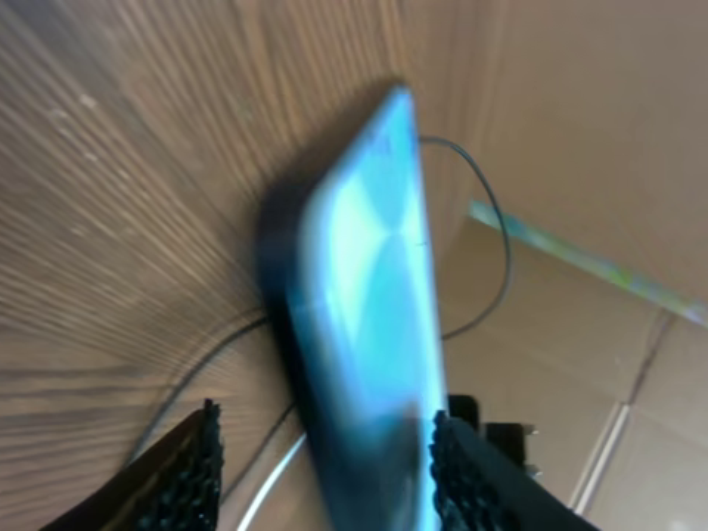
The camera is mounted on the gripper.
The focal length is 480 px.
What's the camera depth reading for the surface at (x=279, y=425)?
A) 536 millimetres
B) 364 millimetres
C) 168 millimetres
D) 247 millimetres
A)
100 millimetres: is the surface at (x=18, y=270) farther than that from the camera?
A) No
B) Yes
B)
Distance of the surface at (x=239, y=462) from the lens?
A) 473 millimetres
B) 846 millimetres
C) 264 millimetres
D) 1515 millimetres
A)
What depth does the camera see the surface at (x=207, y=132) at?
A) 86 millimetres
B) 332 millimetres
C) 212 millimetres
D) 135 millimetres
C)
